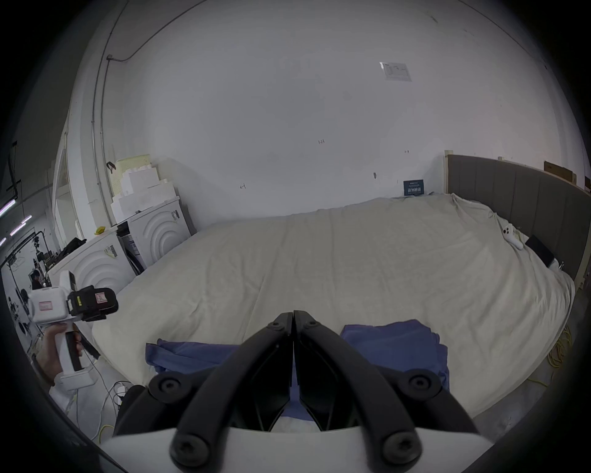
Input: Along the viewing direction, how far away is pixel (384, 283), in m?
Output: ~0.429 m
Input: Estimate how far from the lens pixel (270, 129) is. Report lengths in m.
Output: ~1.089 m
Input: Estimate the real-world distance between pixel (225, 147) and pixel (270, 129). Report lengths in m.
Output: ~0.391 m
Input: How long would a straight line from pixel (384, 283) to pixel (420, 300) be, in m?
Output: ~0.111 m
Input: Please tell me the depth of pixel (225, 147) as seen from the camera. Report lengths in m.
Output: ~1.184 m
Input: Depth to pixel (260, 139), please. Report lengths in m.
Output: ~1.128 m
Input: Compare the depth of pixel (219, 265) and pixel (305, 271); which is closer to the camera?
Output: pixel (305, 271)
Input: How far away does pixel (420, 300) sit from the point where this was shot, in m?
Output: ~0.339 m
